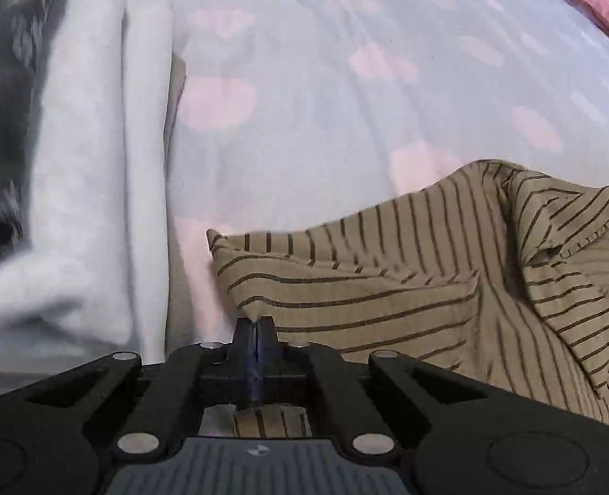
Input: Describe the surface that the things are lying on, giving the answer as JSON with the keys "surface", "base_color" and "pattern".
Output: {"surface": "fabric sheet", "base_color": "pale grey-white", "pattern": "pink spots"}
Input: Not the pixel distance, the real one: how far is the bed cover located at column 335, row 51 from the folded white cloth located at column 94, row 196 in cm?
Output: 29.8 centimetres
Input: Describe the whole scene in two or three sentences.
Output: A black gripper reaches in from the bottom of the view, with its fingers at the edge of a tan cloth with dark stripes. The cloth lies on a pale sheet with pink spots. On the left is white and dark fabric that looks folded, and a bit of pink shows at the top right.
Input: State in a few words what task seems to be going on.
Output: Folding or handling a striped cloth
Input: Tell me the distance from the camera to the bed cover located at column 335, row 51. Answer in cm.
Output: 34.0 centimetres
